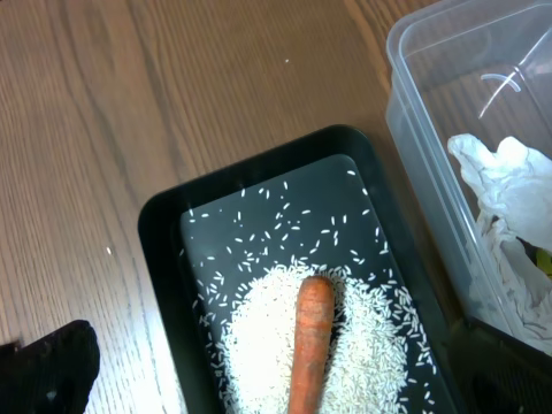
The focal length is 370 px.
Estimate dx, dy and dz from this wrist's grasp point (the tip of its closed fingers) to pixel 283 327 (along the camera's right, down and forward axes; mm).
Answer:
(8, 61, 199)

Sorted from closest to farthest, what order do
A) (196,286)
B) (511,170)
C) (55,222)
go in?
(511,170), (196,286), (55,222)

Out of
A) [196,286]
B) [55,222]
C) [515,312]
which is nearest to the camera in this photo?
[515,312]

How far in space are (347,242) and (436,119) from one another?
4.85 inches

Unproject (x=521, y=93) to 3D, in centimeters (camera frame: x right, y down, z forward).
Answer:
(19.5, -9.0, 29.8)

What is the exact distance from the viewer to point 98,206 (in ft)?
1.112

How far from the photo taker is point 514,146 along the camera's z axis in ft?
0.903

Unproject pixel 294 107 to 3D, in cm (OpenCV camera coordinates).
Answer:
(1.6, -8.6, 32.5)

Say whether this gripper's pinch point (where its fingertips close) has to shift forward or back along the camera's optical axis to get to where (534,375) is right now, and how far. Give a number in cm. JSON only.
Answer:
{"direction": "back", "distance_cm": 3.0}

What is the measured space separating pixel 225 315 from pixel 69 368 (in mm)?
225

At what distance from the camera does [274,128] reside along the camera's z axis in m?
0.325

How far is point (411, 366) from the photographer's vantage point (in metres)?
0.278

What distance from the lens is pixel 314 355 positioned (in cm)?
26.8

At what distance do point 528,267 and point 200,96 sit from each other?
29.1 cm

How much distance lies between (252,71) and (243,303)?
203 millimetres

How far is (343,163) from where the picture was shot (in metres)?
0.308

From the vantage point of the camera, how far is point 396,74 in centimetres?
21.8

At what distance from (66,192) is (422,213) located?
31.8 centimetres

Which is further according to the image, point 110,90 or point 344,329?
point 110,90

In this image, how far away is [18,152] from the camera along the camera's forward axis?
0.360 metres

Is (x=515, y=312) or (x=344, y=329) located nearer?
(x=515, y=312)

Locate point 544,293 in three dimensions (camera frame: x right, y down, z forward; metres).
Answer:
(0.178, 0.058, 0.248)

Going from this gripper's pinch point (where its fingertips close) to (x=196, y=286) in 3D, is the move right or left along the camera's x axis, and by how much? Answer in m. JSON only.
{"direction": "left", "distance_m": 0.064}

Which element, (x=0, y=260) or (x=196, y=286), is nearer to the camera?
(x=196, y=286)

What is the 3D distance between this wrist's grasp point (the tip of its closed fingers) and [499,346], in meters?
0.052

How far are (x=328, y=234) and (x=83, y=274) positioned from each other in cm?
22.0

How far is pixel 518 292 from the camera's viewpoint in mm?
239
